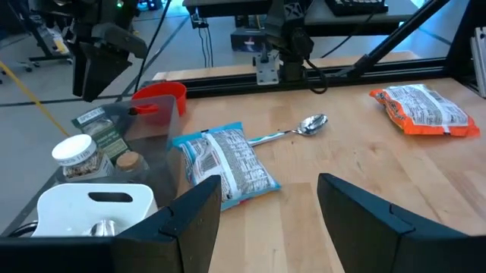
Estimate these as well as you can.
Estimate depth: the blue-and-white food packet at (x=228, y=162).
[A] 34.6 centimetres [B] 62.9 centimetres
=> [A] 34.6 centimetres
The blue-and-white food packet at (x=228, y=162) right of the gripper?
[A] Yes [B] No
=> [B] No
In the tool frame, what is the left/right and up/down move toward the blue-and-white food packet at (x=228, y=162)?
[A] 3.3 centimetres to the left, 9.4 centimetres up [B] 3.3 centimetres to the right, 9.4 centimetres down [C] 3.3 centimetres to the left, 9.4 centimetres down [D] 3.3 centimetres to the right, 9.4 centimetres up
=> [C] 3.3 centimetres to the left, 9.4 centimetres down
